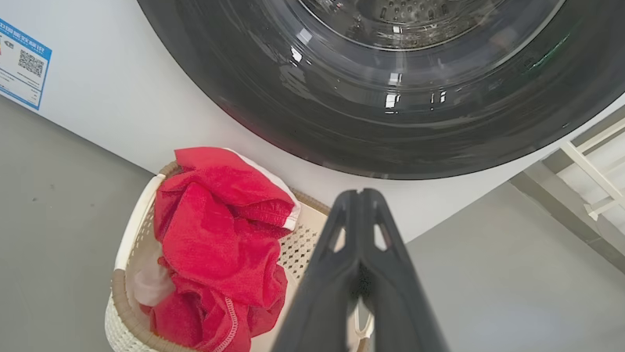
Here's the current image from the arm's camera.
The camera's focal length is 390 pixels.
Question: In three-dimensional space, how far apart are pixel [407, 104] and pixel [256, 117]? Tell me briefly.
Answer: Straight line: 15.8 centimetres.

Question: distance from camera to pixel [246, 244]? Tell me briefly.
Answer: I'd say 42.5 centimetres.

Question: Relative to the camera, is pixel [58, 62] nearer than pixel [407, 104]?
Answer: No.

